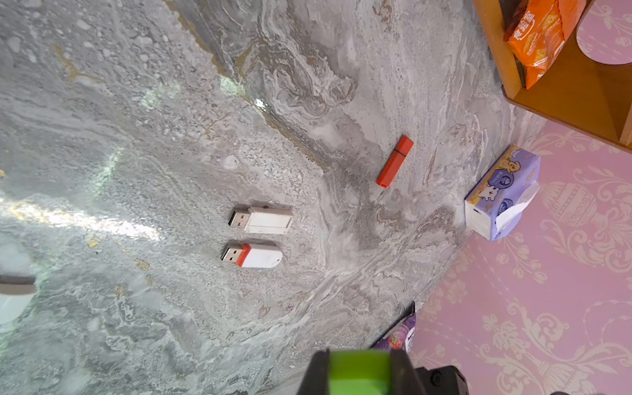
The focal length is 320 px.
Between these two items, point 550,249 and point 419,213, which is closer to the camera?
point 419,213

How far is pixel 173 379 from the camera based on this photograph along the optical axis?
0.302 m

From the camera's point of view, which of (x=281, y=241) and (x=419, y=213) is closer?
(x=281, y=241)

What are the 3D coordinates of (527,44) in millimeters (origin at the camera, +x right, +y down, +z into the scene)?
(217, -147, 296)

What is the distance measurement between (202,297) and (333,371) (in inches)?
8.33

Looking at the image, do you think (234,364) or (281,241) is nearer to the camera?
(281,241)

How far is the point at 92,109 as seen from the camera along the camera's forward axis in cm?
16.7

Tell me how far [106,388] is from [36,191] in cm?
16.1

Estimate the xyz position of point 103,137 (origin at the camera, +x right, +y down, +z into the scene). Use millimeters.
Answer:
(-104, -29, 176)

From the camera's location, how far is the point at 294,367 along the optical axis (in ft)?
1.429

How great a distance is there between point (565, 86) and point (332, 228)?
32.5cm

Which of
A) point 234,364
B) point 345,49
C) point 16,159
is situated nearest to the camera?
point 16,159

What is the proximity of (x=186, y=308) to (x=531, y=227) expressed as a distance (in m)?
0.656

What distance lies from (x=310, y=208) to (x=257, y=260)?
61mm

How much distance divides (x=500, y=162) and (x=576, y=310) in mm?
309

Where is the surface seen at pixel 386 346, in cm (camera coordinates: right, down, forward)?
(13.0, 24.8, 57.5)

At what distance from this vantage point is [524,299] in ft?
1.987

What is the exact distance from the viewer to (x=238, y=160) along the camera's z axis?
0.744 ft

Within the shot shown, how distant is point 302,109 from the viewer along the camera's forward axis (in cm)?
23.5

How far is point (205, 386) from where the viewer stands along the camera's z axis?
1.105 ft

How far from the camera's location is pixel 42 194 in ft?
0.574

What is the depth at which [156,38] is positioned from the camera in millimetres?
166

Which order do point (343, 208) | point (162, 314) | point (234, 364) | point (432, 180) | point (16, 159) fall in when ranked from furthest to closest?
point (432, 180) > point (234, 364) > point (343, 208) > point (162, 314) > point (16, 159)
